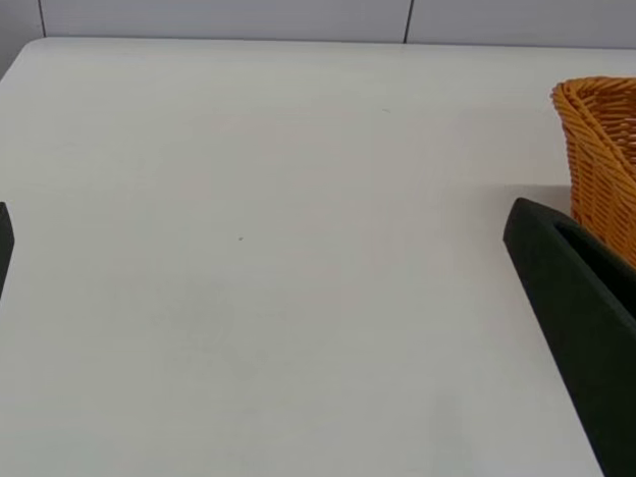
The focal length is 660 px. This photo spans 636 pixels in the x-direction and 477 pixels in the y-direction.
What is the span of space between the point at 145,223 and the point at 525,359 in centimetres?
24.9

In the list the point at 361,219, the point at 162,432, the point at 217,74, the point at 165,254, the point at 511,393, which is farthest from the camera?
the point at 217,74

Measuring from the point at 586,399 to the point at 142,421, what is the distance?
10.16 inches

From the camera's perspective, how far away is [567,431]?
35.3 centimetres

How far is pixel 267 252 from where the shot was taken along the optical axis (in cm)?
43.0

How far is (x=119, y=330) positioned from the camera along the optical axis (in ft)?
1.182

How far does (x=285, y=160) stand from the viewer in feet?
1.696

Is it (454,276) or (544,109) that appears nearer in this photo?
(454,276)

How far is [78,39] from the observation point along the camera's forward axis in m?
0.648

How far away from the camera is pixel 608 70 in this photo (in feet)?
2.303

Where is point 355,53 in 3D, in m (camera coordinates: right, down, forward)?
(0.035, -0.188, 0.685)

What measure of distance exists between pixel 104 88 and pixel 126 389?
0.336 metres

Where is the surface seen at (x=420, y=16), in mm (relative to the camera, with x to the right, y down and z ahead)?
(100, -224, 690)

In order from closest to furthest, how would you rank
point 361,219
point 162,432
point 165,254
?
point 162,432, point 165,254, point 361,219

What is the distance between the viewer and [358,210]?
478mm

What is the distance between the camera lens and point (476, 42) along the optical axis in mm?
717

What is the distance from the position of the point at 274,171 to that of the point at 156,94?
0.508 feet

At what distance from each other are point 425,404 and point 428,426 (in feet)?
0.044

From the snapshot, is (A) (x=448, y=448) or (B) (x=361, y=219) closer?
(A) (x=448, y=448)

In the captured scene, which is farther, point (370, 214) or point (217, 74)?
point (217, 74)

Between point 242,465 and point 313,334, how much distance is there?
0.310 ft

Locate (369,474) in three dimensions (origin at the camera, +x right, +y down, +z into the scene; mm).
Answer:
(23, 112, 317)

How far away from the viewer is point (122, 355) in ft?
1.141
